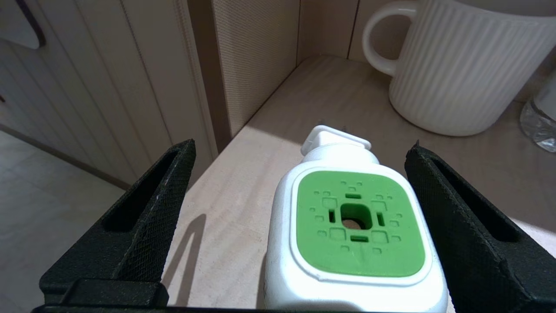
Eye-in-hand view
Q1. how far is it pixel (249, 231) to pixel (85, 274)
(in meters)
A1. About 0.110 m apart.

Q2. Does the gap between the lens and pixel (85, 274) exceed 0.034 m?
A2. Yes.

Q3. How far is pixel (154, 147) beyond pixel (261, 232) as seen from the camera? (in meters)
A3. About 0.619 m further away.

